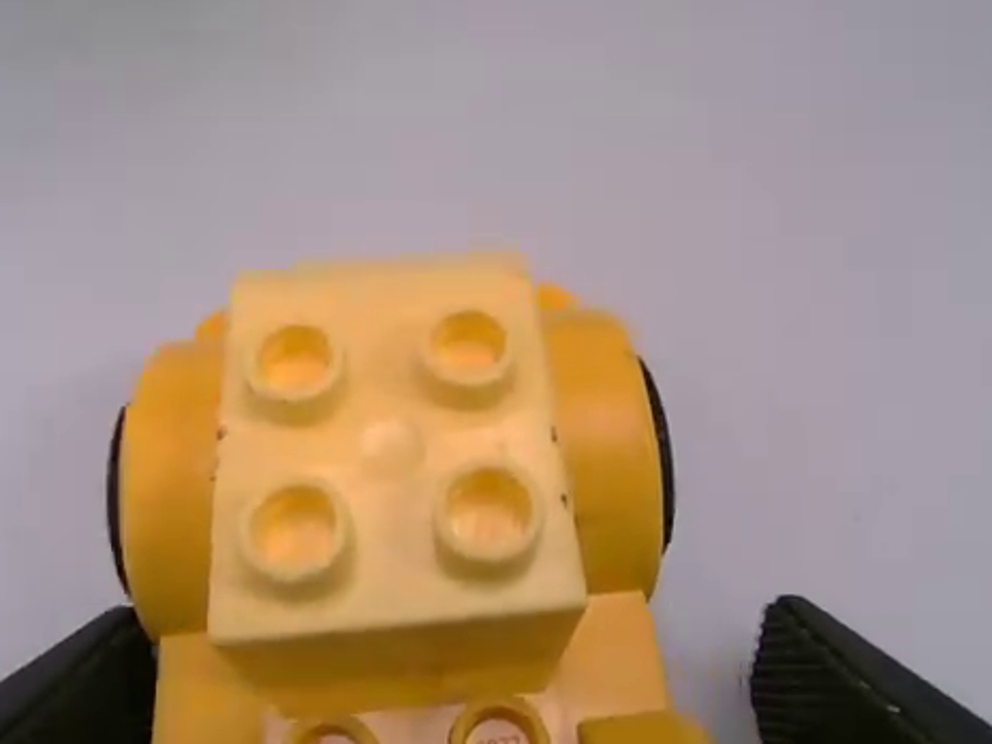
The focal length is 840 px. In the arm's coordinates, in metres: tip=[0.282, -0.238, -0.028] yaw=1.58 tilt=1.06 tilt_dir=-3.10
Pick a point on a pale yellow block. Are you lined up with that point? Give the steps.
Pale yellow block: pixel (385, 445)
Going straight down, the gripper lands at: (456, 648)
Error right in the image ~ -0.005 m
Error up in the image ~ 0.008 m
Image right, in the arm's axes = (cos(yaw), sin(yaw)) = (cos(1.58), sin(1.58)) = (-0.009, 1.000)
Image up, in the arm's axes = (-sin(yaw), cos(yaw)) = (-1.000, -0.009)
Move = error right * image right + error up * image up = -0.005 * (-0.009, 1.000) + 0.008 * (-1.000, -0.009) = (-0.008, -0.005) m
New position = tip + move = (0.282, -0.238) + (-0.008, -0.005) = (0.274, -0.243) m
Length of the move = sqrt((-0.008)**2 + (-0.005)**2) = 0.009 m
Lined up (within 0.02 m)? 0.009 < 0.02, so yes
